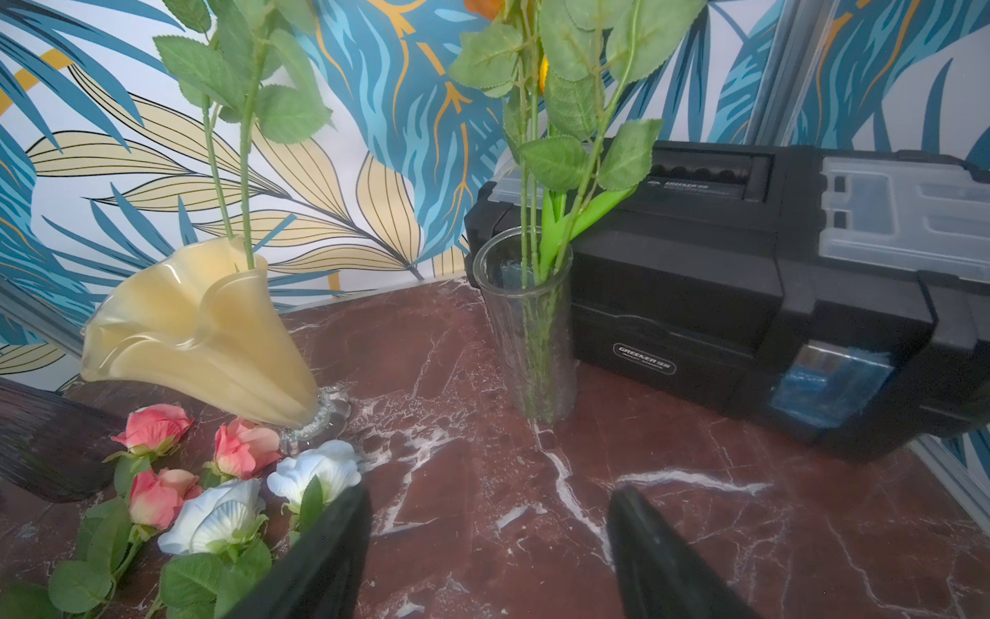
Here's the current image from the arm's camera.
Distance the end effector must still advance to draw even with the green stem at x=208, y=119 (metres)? 0.286 m ahead.
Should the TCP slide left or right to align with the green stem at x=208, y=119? Pretty sure it's left.
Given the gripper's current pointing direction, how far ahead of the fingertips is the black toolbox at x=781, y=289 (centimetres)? Something like 15.8 cm.
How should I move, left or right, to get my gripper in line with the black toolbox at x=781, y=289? For the black toolbox at x=781, y=289, it's right.
